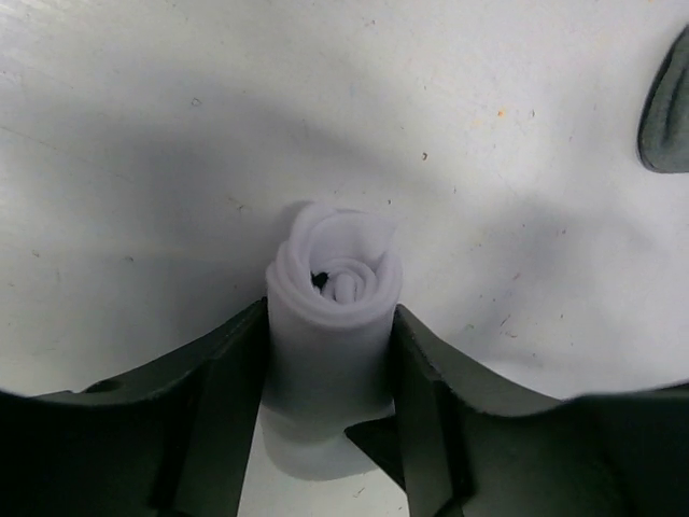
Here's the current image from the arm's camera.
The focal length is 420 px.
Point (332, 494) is 0.0 inches above the table.
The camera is 4.9 inches above the table.
